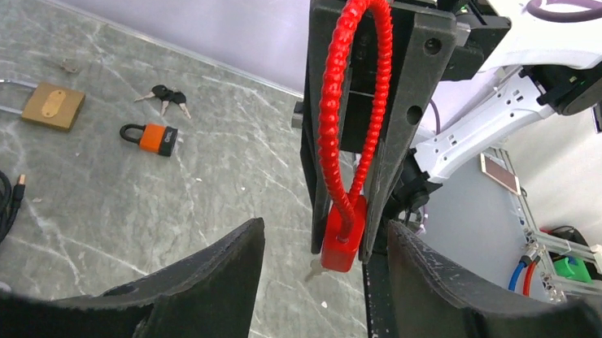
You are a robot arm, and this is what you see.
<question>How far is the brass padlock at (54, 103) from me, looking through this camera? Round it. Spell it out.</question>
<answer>eighteen inches</answer>
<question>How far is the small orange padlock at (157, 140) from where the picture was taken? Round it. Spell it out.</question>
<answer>twenty inches</answer>
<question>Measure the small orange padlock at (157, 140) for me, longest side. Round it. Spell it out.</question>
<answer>three inches</answer>
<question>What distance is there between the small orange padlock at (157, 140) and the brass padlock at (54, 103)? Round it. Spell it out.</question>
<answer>five inches</answer>
